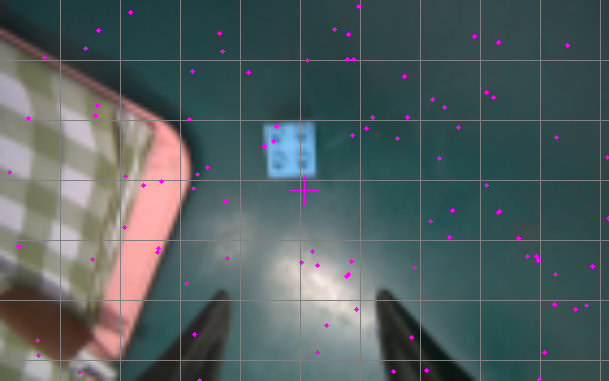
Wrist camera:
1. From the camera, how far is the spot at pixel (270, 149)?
14.1 centimetres.
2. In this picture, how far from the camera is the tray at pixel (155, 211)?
16.7 centimetres.
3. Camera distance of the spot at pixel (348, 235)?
16.9 centimetres.
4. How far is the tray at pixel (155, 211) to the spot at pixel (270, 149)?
10.7 centimetres.
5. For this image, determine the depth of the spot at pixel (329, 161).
15.7 centimetres.
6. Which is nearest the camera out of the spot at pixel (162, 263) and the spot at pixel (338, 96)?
The spot at pixel (338, 96).
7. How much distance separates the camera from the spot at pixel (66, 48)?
15.1 centimetres.
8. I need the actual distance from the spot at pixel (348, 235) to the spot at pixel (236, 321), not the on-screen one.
12.7 centimetres.
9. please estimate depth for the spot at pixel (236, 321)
19.4 centimetres.
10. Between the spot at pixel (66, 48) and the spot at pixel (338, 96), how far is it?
19.6 centimetres.
